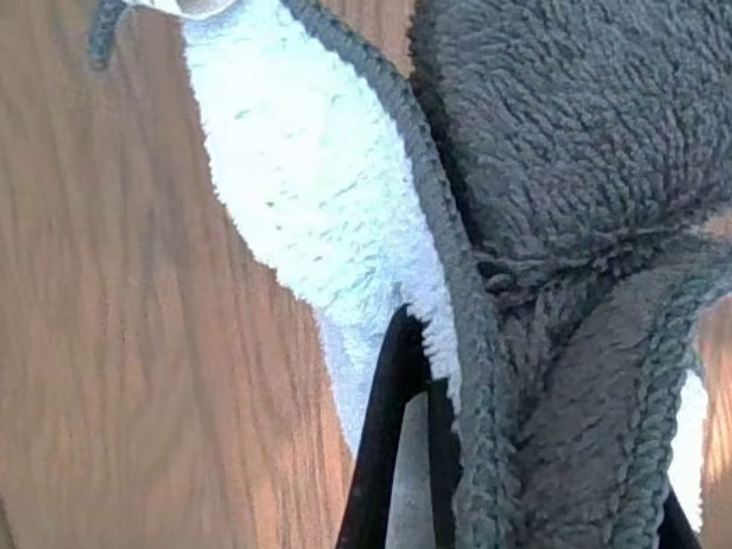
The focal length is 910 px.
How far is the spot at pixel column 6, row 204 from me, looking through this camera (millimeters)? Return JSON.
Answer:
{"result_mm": 425}
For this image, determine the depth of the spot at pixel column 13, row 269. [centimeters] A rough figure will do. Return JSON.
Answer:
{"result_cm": 44}
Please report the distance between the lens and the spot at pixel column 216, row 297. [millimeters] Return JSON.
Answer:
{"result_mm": 434}
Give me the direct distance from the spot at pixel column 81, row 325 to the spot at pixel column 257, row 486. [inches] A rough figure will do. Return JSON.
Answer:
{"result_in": 5}
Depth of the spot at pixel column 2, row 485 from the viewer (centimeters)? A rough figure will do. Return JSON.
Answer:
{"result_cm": 48}
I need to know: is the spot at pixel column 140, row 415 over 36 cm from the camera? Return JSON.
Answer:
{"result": true}
